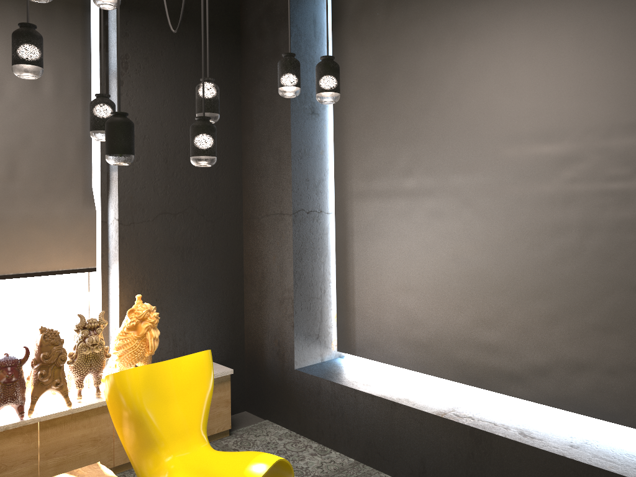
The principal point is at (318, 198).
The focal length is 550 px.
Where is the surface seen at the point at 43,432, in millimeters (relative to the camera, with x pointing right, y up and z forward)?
(-1665, -1420, 3336)

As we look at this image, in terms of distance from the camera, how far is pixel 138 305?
12.3 ft

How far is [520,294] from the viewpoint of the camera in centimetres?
335

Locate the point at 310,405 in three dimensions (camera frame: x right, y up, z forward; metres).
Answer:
(-0.05, -1.56, 4.14)

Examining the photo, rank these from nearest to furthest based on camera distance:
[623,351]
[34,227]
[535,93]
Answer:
[623,351]
[535,93]
[34,227]

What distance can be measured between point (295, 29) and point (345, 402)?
2.86 meters

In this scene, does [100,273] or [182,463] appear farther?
[100,273]

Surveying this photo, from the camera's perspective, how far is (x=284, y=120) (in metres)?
4.39

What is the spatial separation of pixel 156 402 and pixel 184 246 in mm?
1562

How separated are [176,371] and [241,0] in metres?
3.19

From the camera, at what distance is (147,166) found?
13.9 ft

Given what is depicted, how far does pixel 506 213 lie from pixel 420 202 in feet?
2.19

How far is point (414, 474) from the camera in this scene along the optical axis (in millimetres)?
3415

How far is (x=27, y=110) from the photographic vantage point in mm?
3885

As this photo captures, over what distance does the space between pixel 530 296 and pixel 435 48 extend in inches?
69.6

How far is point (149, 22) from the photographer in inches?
169

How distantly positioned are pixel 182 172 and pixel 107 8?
26.7 m

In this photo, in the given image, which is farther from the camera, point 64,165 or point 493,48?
point 64,165

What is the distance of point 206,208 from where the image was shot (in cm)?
457

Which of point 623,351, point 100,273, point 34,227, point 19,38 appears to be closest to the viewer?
point 19,38

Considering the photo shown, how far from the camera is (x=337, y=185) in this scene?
14.9ft

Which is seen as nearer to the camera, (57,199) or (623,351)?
(623,351)

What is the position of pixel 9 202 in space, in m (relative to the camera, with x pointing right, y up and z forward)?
(-2.13, -0.03, 3.79)
